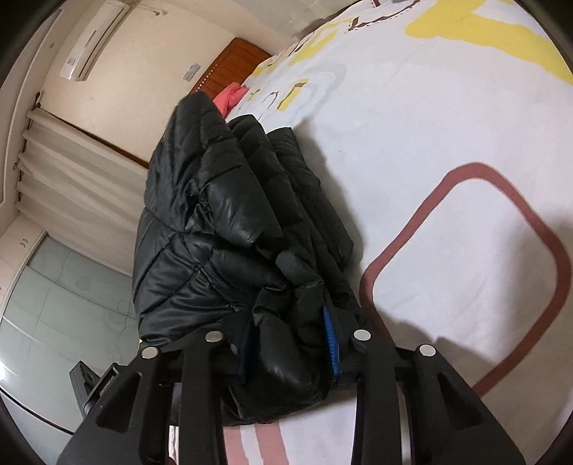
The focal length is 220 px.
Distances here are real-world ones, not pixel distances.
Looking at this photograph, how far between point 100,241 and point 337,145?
2.56 m

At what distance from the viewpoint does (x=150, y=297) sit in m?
0.11

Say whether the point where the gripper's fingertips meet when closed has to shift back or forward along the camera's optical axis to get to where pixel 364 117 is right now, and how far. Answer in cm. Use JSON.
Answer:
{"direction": "forward", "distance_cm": 2.3}

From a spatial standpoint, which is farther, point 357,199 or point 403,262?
point 357,199

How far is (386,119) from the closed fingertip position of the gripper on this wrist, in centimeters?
14.2

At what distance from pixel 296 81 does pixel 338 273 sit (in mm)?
408

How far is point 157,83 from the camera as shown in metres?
1.20

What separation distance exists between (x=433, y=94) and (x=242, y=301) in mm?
179

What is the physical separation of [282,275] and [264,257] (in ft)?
0.04

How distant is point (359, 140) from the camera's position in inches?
5.76

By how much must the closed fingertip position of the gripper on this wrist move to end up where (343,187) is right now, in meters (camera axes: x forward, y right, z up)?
(0.012, 0.034, 0.072)

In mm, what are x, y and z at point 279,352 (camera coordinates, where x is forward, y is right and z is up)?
(79, -4, -44)

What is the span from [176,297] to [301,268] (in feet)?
0.23

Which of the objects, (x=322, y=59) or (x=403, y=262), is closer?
(x=403, y=262)

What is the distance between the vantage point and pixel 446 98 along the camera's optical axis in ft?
0.31

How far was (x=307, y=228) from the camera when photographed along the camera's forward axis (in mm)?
120

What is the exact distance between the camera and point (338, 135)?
0.554 ft

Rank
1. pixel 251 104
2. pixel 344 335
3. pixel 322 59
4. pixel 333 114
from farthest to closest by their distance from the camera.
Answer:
pixel 251 104
pixel 322 59
pixel 333 114
pixel 344 335

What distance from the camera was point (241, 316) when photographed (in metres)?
0.09

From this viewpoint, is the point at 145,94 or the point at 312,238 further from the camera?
the point at 145,94

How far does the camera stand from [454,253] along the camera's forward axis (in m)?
0.07

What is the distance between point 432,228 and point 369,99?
0.451 ft

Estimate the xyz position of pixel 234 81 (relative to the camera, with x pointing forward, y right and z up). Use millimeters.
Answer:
(1334, -423, 1225)

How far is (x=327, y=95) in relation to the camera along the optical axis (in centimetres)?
22.1

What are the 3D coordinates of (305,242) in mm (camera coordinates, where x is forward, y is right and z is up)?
(114, 8, -1)

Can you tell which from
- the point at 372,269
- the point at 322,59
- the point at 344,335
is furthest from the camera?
the point at 322,59

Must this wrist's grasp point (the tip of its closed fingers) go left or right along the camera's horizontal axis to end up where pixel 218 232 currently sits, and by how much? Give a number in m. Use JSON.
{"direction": "left", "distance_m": 0.036}
